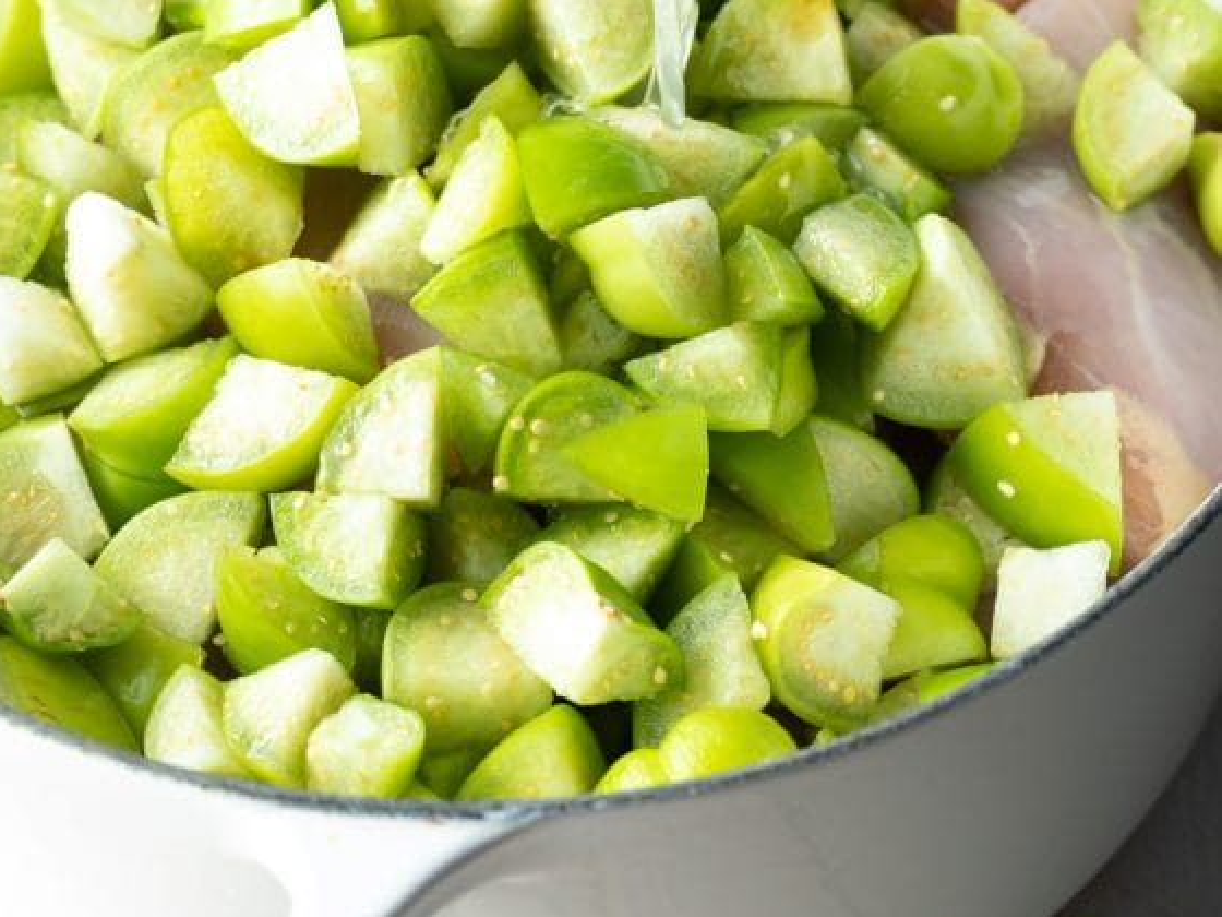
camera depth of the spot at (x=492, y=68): 59 centimeters
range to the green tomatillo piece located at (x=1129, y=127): 59 centimeters
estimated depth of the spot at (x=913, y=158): 59 centimeters
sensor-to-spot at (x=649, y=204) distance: 55 centimeters
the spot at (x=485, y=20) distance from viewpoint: 58 centimeters
